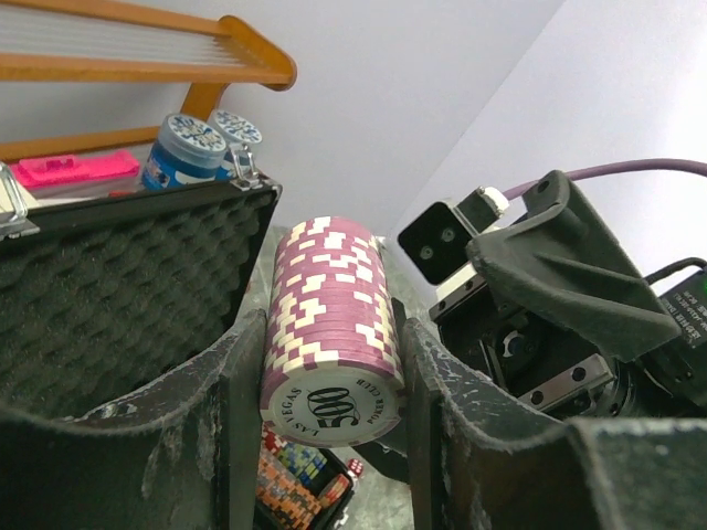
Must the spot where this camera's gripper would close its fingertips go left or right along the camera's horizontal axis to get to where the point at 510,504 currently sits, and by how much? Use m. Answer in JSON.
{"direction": "right", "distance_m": 0.022}

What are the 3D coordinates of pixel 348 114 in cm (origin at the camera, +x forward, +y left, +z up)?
(77.2, 0.8, 24.4)

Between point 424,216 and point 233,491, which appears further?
point 424,216

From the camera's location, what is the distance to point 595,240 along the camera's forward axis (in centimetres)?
19.6

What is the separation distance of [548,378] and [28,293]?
0.949 ft

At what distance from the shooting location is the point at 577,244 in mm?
196

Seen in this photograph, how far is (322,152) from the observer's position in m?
0.80

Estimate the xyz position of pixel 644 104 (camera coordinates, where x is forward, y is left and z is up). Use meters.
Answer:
(0.758, -0.470, 0.259)

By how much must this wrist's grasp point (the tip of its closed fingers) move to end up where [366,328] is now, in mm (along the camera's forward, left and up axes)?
(-25, -7, 2)

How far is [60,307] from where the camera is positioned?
0.31m

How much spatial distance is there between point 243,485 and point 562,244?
15.0 centimetres

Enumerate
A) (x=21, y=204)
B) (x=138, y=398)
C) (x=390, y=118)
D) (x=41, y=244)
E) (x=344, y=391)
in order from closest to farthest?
(x=138, y=398), (x=344, y=391), (x=21, y=204), (x=41, y=244), (x=390, y=118)

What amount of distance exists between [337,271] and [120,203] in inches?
9.03

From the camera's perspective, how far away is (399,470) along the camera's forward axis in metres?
0.20

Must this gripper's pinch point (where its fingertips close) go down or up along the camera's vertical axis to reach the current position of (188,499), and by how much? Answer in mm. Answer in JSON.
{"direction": "down", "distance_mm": 18}

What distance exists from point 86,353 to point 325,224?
28.5 centimetres

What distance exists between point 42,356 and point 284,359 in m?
0.28

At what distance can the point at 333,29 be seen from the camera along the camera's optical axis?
647 mm

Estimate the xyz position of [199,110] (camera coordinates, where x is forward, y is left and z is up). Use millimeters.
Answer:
(576, 185, 185)

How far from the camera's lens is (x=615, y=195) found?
78.5 centimetres

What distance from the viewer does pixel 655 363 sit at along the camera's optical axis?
0.762ft

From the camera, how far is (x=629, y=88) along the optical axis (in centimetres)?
77.3

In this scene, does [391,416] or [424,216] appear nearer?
[391,416]

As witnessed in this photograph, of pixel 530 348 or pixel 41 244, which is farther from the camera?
pixel 41 244

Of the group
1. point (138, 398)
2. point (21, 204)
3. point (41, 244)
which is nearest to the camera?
point (138, 398)

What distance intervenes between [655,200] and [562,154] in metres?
0.17

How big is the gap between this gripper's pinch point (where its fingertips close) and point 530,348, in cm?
11.3
